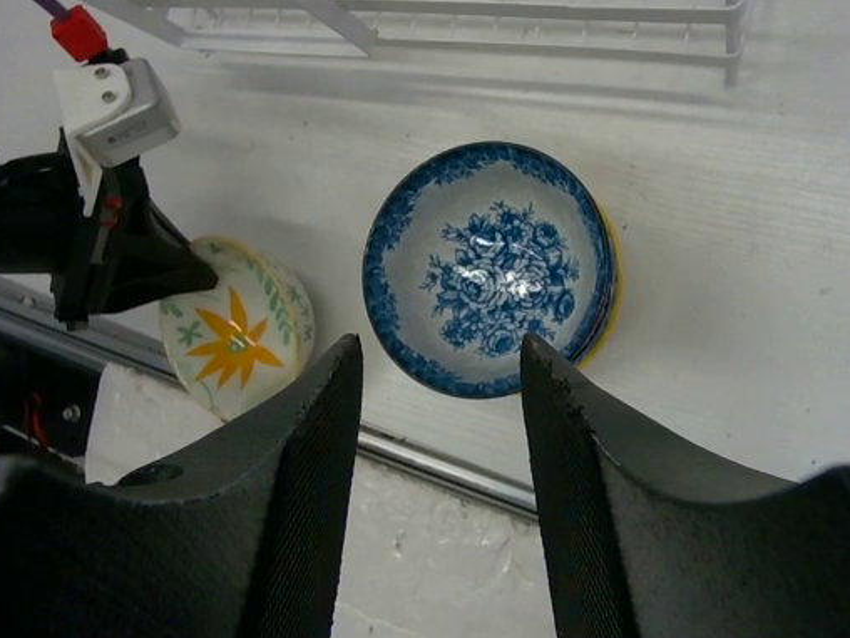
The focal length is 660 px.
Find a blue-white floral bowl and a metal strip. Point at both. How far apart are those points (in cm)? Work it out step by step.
Blue-white floral bowl: pixel (489, 248), depth ≈ 33.8 cm
Metal strip: pixel (2, 305), depth ≈ 58.5 cm
Gap across the image ≈ 42.5 cm
Depth gap = 58.5 − 33.8 = 24.7 cm
Straight-line distance = √(gap across the image² + depth gap²) = √(42.5² + 24.7²) = 49.2 cm
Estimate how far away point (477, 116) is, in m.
0.416
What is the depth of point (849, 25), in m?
0.336
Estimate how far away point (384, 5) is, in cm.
33.4
